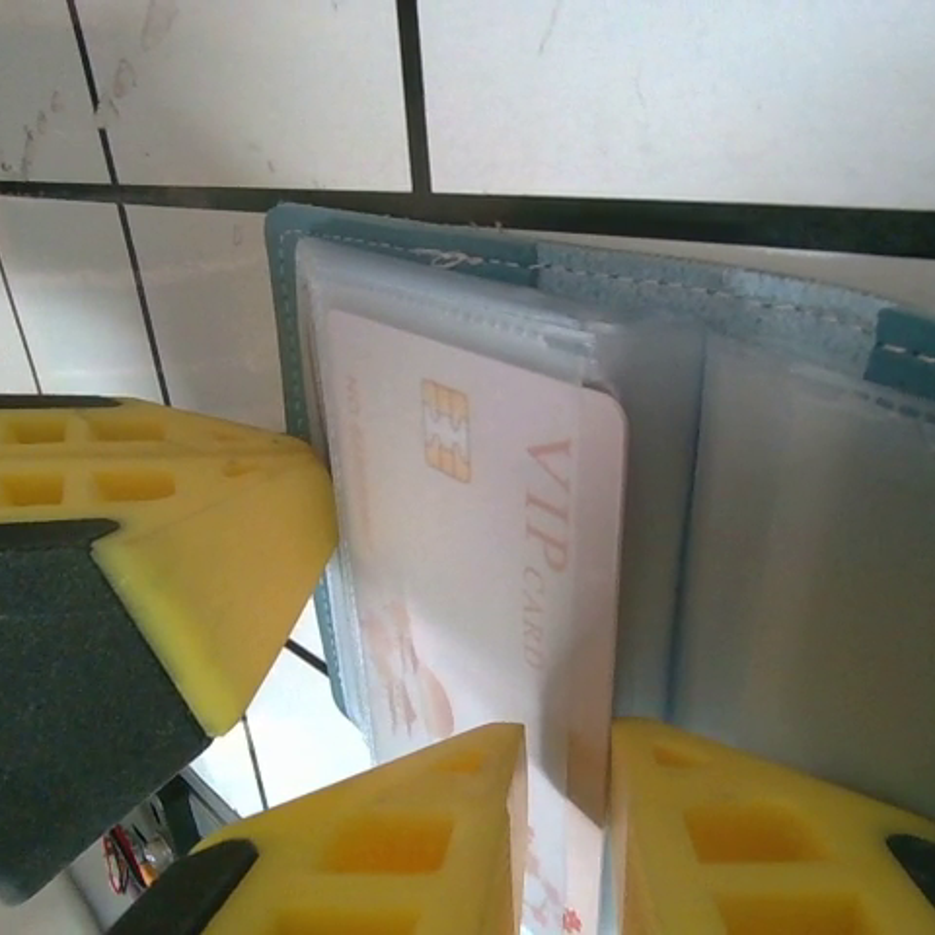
The distance between the lens and the holder @ (900, 587) is 7.3 cm.
The sideways and vertical offset from the gripper's axis to the holder @ (900, 587) is 3.1 cm right and 3.0 cm up.
